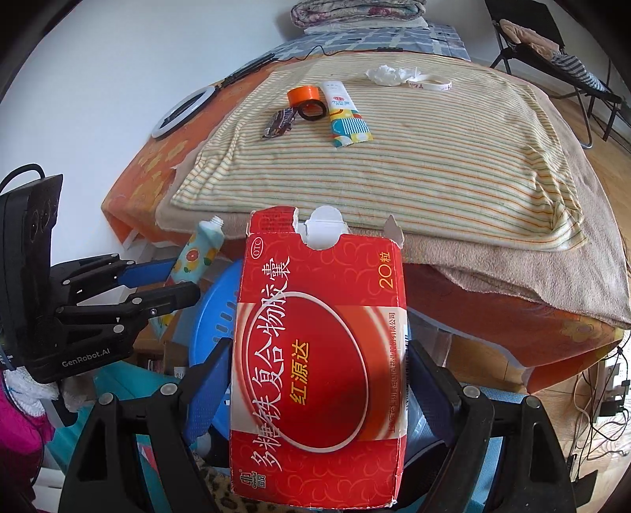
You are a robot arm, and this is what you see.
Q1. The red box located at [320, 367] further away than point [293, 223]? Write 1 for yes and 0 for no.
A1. 0

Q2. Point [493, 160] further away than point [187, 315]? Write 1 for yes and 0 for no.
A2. 0

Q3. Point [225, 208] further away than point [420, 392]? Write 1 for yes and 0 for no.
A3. 1

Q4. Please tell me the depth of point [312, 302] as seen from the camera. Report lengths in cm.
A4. 10.3 centimetres.

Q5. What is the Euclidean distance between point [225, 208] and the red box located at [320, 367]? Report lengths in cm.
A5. 21.7 centimetres.

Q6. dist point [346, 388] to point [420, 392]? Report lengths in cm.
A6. 3.1 centimetres.

